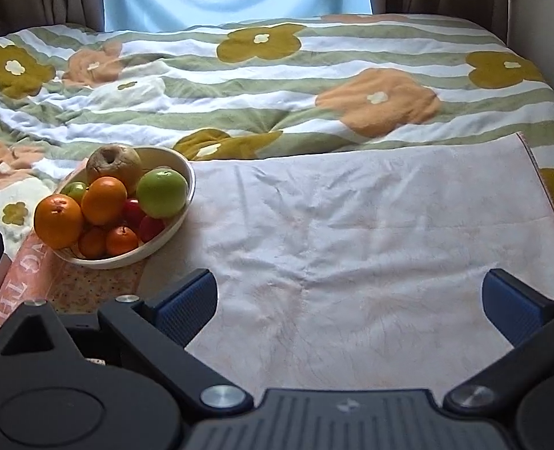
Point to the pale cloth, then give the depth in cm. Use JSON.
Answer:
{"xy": [370, 233], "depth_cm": 44.0}

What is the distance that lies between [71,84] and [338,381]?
1.284 metres

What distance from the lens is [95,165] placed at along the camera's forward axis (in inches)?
18.95

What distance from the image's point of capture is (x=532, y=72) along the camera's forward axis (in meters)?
0.930

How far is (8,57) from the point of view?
3.839 ft

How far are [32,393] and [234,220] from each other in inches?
16.68

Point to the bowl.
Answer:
(170, 165)

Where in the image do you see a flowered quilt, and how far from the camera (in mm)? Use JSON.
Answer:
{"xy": [284, 90], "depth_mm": 1022}

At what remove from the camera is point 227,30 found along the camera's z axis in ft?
4.262

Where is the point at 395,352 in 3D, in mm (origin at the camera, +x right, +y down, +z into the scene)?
(98, 112, 346)

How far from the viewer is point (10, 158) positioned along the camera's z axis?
98.9 centimetres

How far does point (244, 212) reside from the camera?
0.487 meters

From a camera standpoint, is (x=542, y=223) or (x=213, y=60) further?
(x=213, y=60)

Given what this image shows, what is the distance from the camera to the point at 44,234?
0.419 metres

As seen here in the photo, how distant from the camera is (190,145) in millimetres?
921

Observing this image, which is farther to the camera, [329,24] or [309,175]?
[329,24]

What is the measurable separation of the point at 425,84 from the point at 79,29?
1379 mm

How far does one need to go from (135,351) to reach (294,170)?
0.460 meters

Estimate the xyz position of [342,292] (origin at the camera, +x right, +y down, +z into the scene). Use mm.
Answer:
(60, 64, 396)

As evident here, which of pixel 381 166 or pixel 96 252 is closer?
pixel 96 252
